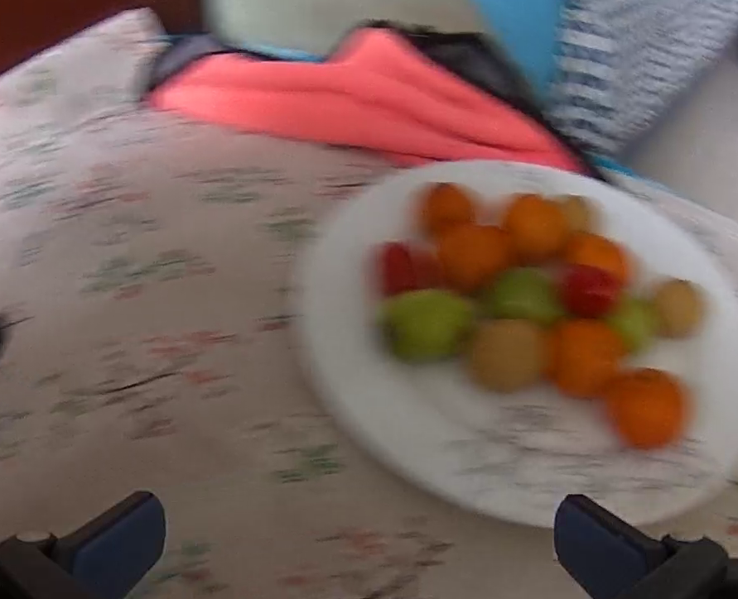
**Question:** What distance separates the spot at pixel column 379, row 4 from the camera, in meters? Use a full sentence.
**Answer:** Relative to the camera, the spot at pixel column 379, row 4 sits at a depth of 0.414 meters.

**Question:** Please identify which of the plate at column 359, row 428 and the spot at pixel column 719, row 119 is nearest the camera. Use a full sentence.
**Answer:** The plate at column 359, row 428 and the spot at pixel column 719, row 119 differ in depth, and the closer of them is the plate at column 359, row 428.

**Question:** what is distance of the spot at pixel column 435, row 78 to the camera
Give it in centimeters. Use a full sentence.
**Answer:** Relative to the camera, the spot at pixel column 435, row 78 sits at a depth of 34.5 centimeters.

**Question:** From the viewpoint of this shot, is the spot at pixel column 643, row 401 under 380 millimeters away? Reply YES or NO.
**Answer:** YES

